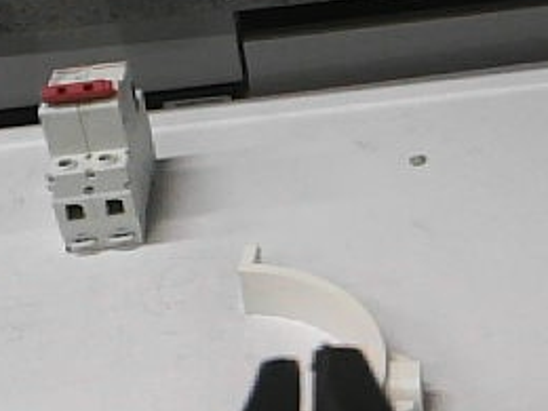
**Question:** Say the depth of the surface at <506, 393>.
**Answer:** About 36.1 cm.

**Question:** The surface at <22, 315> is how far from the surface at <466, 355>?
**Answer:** About 18.3 cm.

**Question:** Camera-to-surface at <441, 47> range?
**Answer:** About 57.1 cm.

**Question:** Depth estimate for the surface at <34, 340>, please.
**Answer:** About 42.2 cm.

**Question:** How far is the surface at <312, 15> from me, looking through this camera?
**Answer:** About 56.7 cm.

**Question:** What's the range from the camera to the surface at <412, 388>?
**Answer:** About 34.8 cm.

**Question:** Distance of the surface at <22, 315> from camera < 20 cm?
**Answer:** No.

